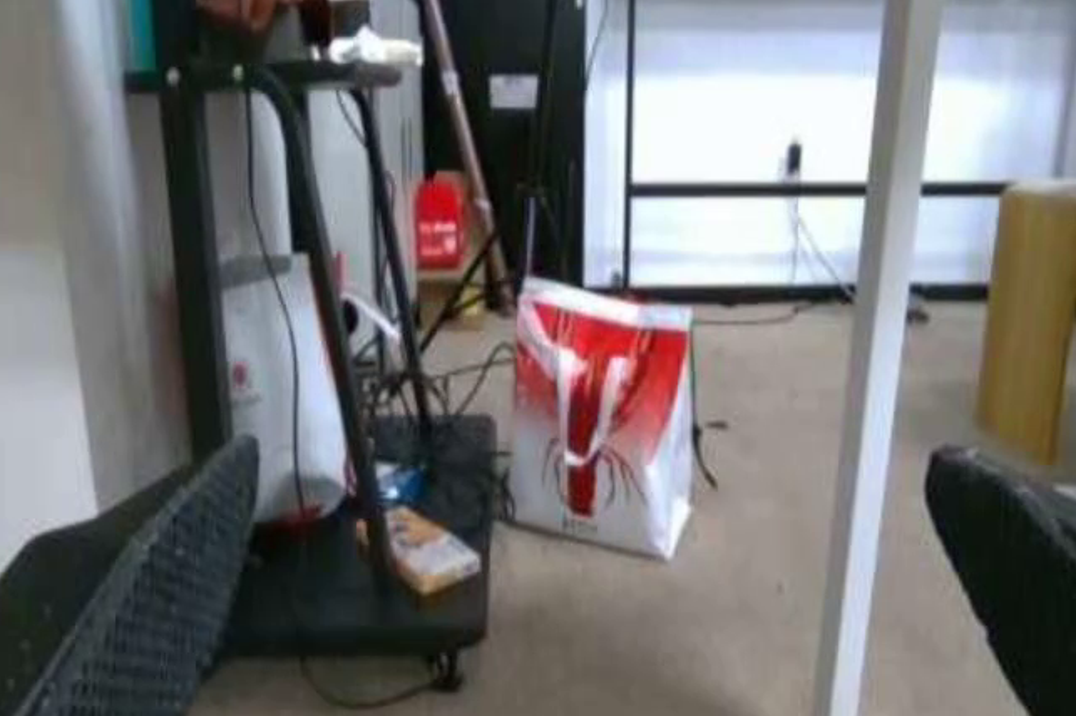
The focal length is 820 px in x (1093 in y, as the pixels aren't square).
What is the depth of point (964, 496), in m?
0.11
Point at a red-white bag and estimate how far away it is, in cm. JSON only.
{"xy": [601, 417], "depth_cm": 132.1}
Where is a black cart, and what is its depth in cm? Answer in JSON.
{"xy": [358, 576], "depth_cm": 112.7}
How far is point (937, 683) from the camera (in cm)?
106.1
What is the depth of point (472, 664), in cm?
111.0
